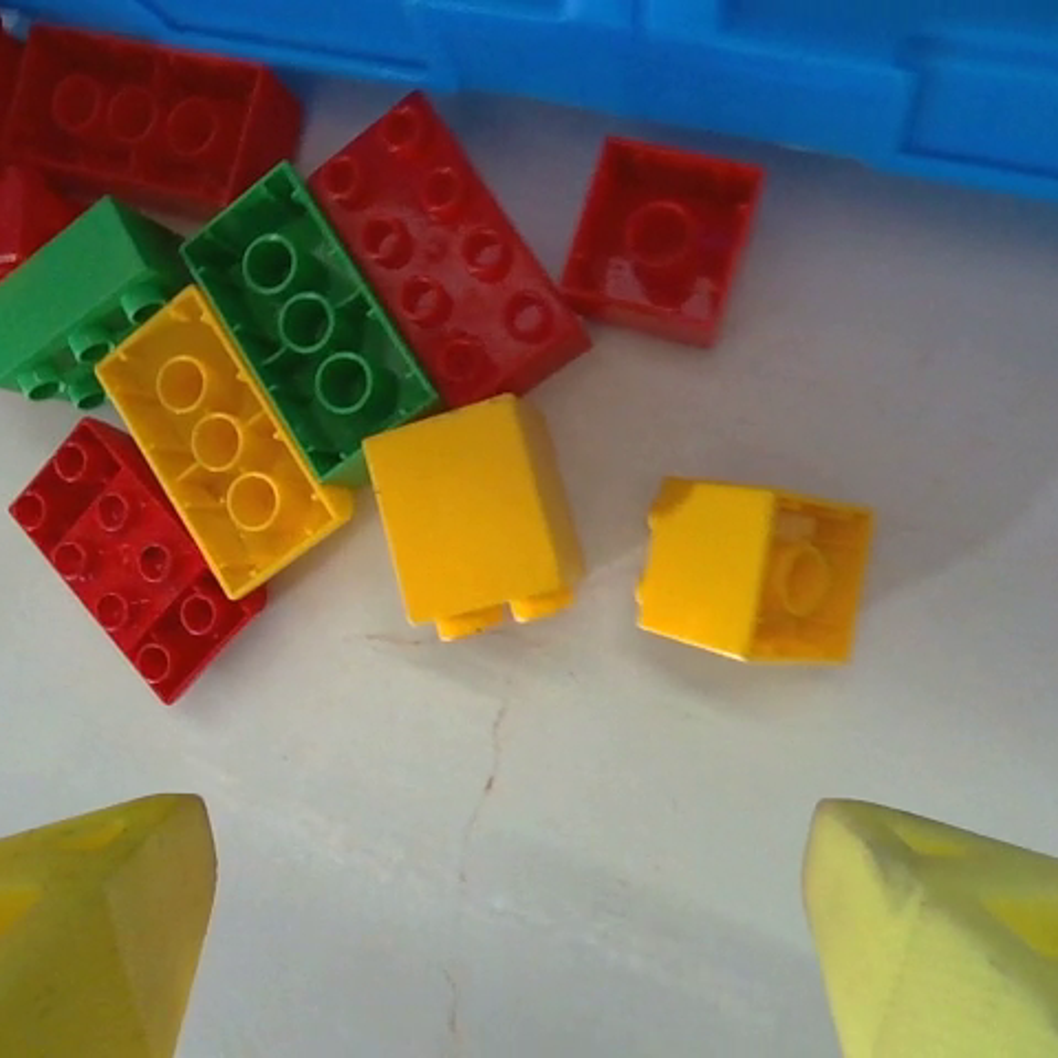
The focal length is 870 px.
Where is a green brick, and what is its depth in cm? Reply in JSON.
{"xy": [342, 380], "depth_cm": 18.7}
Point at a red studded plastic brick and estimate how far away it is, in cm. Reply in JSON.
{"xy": [474, 307], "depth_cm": 17.9}
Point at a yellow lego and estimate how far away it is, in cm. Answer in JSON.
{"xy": [225, 461], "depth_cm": 19.3}
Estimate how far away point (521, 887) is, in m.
0.197
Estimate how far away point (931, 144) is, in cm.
14.7
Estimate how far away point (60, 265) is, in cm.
19.0
